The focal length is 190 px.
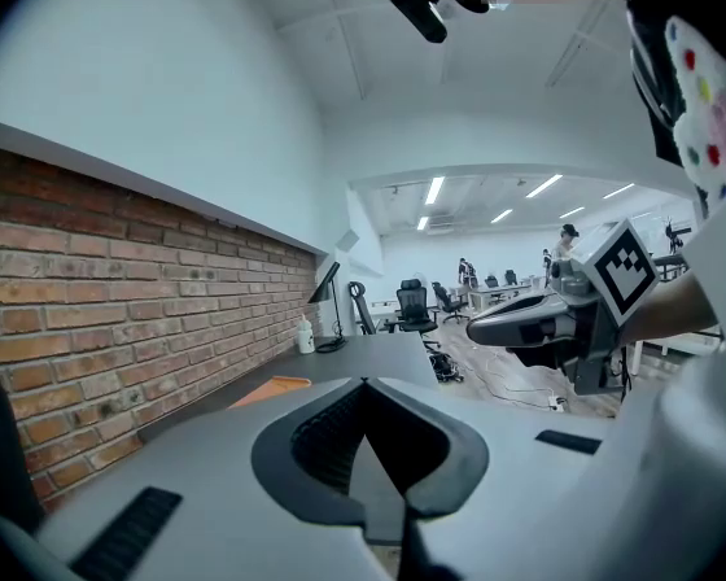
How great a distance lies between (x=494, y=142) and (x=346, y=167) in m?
1.597

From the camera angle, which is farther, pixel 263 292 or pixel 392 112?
pixel 392 112

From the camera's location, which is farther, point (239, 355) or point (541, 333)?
point (239, 355)

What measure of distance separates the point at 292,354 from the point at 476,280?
15.550 ft

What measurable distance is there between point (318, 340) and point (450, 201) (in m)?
4.648

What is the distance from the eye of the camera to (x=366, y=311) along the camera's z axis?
201.0 centimetres

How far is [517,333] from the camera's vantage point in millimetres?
157

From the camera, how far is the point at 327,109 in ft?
5.813

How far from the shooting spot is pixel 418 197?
416.0 cm

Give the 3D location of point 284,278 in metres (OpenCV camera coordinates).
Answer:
(-0.516, -0.079, 1.246)

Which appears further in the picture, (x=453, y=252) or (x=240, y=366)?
(x=453, y=252)

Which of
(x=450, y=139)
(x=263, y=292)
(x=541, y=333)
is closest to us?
(x=541, y=333)

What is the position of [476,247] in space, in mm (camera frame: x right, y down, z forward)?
(2974, -1131, 4635)

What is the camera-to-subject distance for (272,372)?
0.828 meters

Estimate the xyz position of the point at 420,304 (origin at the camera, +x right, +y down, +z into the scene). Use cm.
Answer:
(96.6, 23.3, 321.3)

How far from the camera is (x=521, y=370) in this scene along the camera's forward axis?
70.96 inches

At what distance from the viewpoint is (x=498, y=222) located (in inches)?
176.49

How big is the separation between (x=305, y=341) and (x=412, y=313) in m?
2.394

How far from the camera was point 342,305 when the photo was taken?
1.785m

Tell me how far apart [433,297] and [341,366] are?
14.625 ft

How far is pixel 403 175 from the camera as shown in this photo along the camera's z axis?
1.772 meters

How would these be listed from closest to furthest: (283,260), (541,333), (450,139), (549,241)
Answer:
(541,333)
(283,260)
(450,139)
(549,241)

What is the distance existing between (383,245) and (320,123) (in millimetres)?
3585
